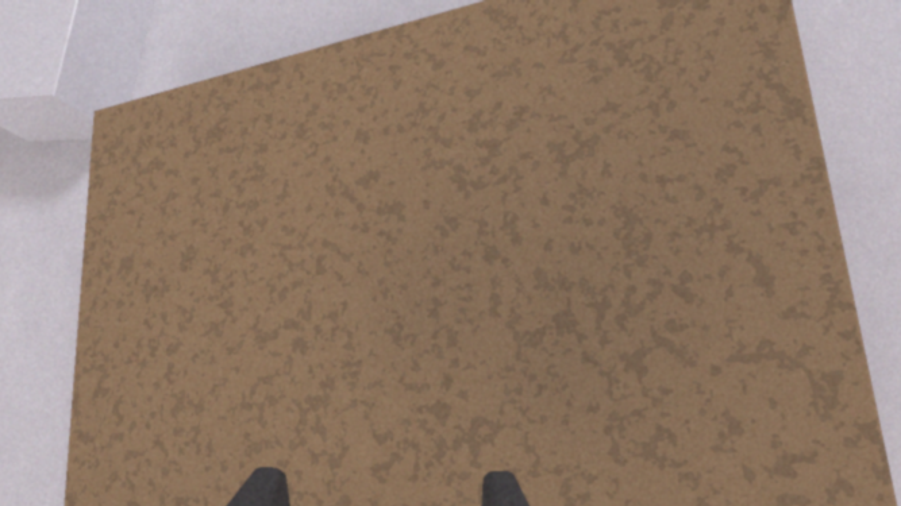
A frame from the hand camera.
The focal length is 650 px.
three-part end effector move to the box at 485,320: 2 cm to the right, 1 cm up, 5 cm forward.
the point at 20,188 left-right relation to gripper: Left.
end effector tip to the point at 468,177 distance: 9 cm.
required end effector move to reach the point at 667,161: 7 cm to the right, 5 cm up, 6 cm forward.
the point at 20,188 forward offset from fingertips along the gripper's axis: 19 cm.
